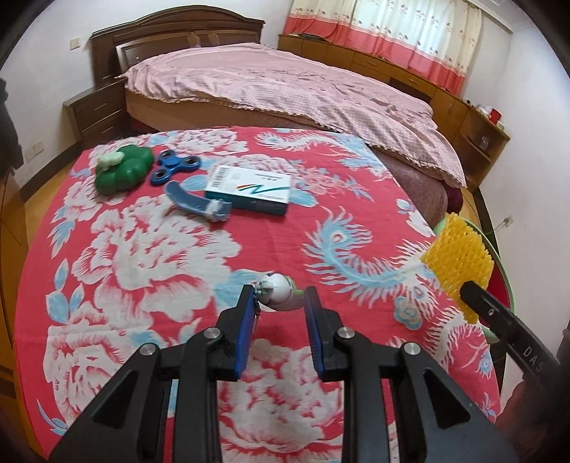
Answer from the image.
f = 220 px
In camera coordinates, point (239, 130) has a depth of 14 in.
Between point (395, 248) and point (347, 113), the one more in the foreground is point (395, 248).
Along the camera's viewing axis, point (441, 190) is 23 in out.
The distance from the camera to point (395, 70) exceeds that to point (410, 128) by 49 in.
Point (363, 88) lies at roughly 43 in from the camera.
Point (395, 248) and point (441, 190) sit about 22 in from each other.
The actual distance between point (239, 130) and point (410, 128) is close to 25 in.
